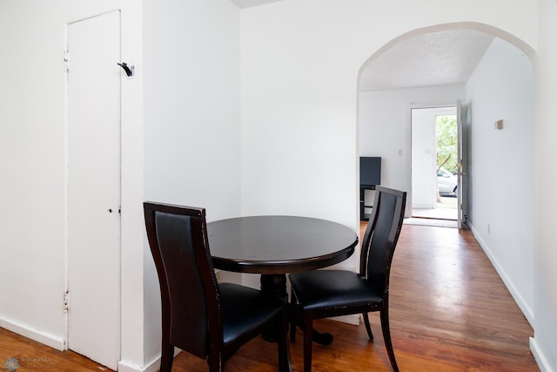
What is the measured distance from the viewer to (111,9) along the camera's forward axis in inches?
65.5

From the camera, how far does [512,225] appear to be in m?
2.80

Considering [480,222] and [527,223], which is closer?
[527,223]

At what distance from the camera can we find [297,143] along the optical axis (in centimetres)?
237

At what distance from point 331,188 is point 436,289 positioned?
1.48 metres

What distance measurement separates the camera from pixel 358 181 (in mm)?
2221

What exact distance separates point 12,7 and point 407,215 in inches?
240

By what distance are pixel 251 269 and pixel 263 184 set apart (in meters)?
1.23

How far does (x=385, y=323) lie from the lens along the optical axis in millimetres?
1676

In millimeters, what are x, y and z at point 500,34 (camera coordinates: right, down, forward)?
(1363, -928, 1893)

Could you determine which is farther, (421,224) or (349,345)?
(421,224)

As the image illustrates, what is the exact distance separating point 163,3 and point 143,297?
63.6 inches

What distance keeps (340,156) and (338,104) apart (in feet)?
1.21

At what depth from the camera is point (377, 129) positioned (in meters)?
6.12

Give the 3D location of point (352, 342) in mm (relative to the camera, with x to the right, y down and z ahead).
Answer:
(471, 1004, 1979)

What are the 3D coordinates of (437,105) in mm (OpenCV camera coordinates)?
(2893, -1458, 5625)

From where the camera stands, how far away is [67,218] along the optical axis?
1.88 m

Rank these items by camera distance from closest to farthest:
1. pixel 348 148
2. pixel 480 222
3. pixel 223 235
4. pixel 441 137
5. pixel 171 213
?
1. pixel 171 213
2. pixel 223 235
3. pixel 348 148
4. pixel 480 222
5. pixel 441 137

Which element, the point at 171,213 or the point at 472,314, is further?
the point at 472,314

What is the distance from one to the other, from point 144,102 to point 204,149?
0.56m

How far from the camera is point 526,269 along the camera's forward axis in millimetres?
2404

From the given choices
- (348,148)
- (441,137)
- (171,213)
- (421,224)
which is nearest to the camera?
(171,213)

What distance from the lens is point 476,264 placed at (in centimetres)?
349
